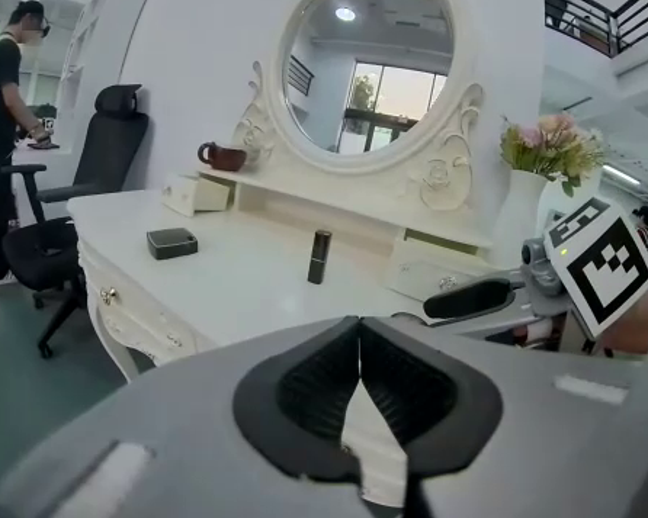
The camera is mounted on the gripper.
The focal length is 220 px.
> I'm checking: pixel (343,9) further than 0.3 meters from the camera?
Yep
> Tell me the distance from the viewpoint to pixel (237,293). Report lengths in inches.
10.4 inches or so.
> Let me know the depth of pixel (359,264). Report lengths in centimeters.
It's roughly 39.3 centimeters from the lens.
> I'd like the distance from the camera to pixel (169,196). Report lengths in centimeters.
Its depth is about 44.6 centimeters.
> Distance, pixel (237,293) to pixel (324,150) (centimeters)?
About 40.5 centimeters, straight-line.
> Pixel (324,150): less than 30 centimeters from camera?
Nope
